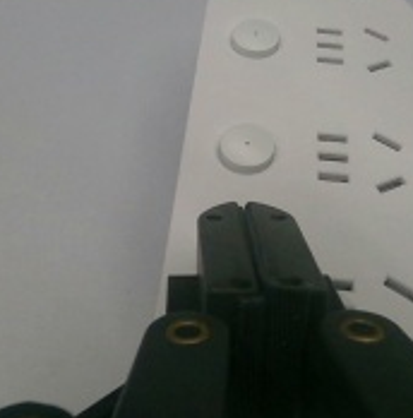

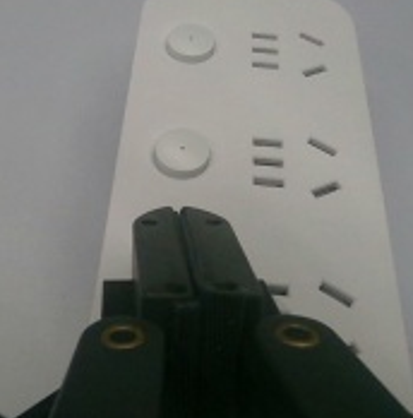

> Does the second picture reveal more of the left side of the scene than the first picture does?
no
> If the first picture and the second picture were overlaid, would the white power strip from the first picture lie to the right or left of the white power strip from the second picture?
right
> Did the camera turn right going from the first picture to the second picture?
yes
